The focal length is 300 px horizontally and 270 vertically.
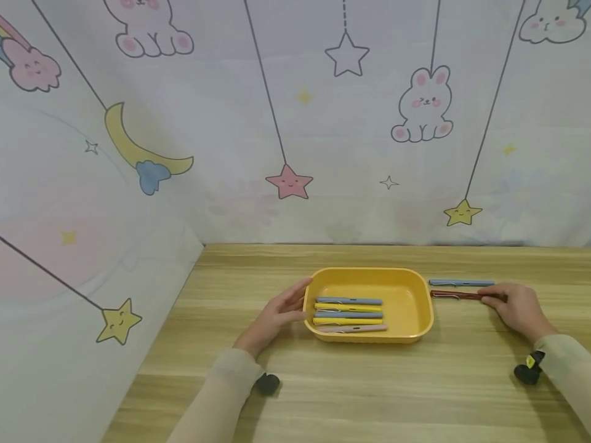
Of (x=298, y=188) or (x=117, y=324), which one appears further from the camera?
(x=298, y=188)

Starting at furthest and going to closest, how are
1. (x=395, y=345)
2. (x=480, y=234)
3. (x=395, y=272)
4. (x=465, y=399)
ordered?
(x=480, y=234) → (x=395, y=272) → (x=395, y=345) → (x=465, y=399)

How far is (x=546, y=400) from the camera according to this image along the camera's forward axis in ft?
1.454

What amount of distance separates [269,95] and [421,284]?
49.1cm

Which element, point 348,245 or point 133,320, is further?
point 348,245

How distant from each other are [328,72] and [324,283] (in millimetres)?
450

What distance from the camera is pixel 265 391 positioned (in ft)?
1.741

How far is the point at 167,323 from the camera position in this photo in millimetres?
671

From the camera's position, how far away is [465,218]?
0.675 meters

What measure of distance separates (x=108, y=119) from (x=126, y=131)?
4.3 cm

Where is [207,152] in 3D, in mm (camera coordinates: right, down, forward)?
(-175, -157, 646)

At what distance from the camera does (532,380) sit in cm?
43.8

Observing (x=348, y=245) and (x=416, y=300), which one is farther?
(x=348, y=245)

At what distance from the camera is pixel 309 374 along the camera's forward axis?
0.550 m

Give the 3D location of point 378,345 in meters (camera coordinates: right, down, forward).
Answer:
(0.160, 0.266, 0.566)

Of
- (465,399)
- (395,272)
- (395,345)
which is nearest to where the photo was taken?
(465,399)

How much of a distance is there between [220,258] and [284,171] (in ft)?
1.011

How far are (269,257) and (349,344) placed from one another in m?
0.308

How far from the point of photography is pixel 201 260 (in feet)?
2.606

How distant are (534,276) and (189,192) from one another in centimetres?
81.5

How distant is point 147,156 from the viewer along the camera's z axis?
2.192ft

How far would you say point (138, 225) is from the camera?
0.632 metres

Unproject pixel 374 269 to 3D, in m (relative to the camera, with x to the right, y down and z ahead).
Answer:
(0.173, 0.117, 0.641)
